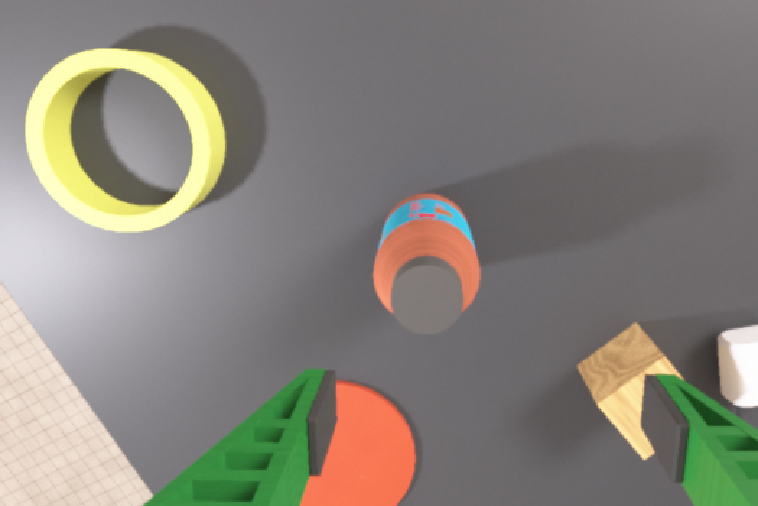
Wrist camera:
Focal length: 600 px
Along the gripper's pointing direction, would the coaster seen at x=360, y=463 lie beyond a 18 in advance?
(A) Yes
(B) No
B
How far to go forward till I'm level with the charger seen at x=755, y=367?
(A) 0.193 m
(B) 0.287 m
A
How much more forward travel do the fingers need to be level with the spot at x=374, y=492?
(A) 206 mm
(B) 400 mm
A
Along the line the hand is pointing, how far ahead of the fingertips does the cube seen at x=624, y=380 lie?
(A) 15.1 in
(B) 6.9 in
B
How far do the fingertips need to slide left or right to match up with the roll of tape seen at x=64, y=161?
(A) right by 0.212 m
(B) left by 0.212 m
B
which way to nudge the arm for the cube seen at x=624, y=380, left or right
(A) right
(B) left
A
